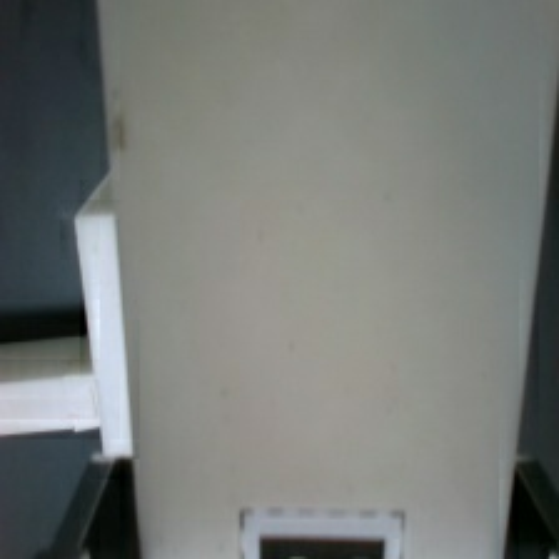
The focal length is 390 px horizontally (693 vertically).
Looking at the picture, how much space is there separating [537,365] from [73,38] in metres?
0.31

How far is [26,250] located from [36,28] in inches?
3.02

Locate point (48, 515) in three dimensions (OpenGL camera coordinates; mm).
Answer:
(-171, -98, -287)

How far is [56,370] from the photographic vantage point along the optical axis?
0.795ft

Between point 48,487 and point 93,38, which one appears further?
point 48,487

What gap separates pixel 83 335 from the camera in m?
0.26

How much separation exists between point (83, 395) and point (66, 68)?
10.8 cm

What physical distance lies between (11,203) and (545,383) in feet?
1.16

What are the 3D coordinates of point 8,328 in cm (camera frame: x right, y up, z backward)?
(-17.7, -1.9, -25.4)

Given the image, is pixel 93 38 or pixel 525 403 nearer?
pixel 93 38

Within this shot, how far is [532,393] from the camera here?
0.899ft

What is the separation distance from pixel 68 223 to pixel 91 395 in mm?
61

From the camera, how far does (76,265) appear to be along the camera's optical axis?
0.25 meters

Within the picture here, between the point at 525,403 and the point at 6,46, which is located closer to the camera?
the point at 6,46

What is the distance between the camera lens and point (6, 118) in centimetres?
22.7

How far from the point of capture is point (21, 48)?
21.9 cm

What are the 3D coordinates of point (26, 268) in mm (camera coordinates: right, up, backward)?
(-161, 2, -247)

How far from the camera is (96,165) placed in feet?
0.77

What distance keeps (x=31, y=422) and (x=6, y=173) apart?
0.285ft

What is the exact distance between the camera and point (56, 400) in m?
0.24

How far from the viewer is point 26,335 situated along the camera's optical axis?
0.26m
